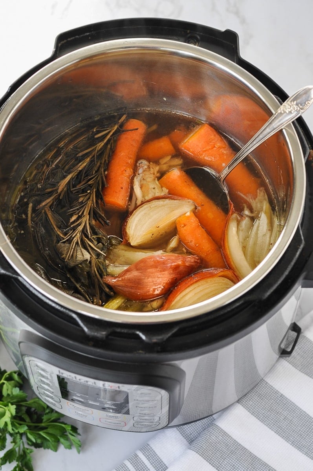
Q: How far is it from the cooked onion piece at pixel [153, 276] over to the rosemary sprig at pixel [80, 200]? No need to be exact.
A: 9 cm
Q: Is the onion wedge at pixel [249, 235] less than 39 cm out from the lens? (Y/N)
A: N
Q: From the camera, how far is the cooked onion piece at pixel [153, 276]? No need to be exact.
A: 54 cm
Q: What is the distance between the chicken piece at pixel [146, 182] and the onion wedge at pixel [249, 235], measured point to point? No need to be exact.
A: 9 cm
